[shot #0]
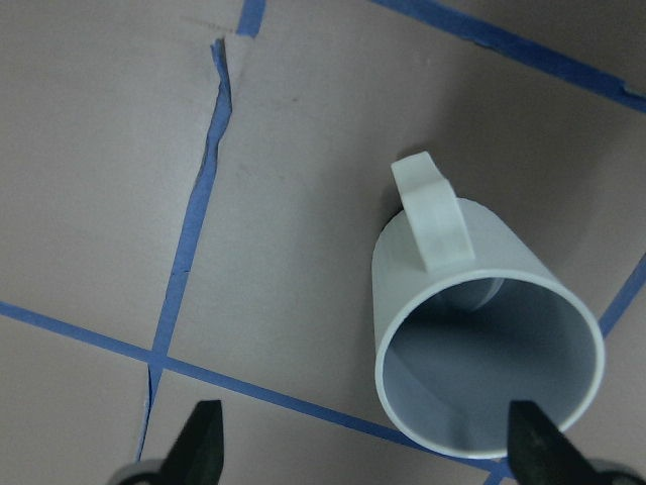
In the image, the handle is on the right.
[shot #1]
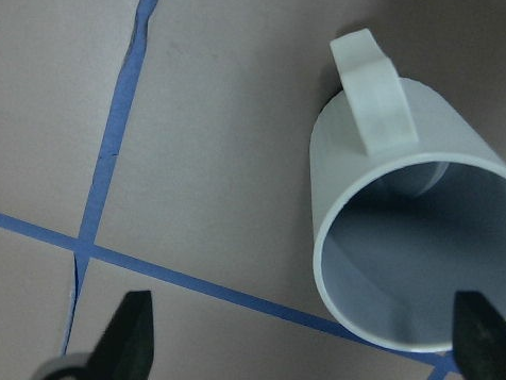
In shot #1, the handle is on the right.
